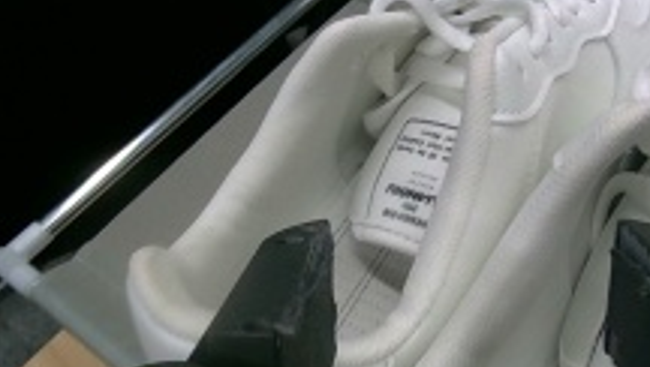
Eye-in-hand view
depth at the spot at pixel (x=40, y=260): 324 millimeters.
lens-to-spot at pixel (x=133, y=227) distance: 321 millimeters.
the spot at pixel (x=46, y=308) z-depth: 292 millimeters.
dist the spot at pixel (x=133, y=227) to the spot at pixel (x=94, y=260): 23 millimeters.
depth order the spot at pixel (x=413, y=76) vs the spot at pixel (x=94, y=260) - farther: The spot at pixel (x=94, y=260).
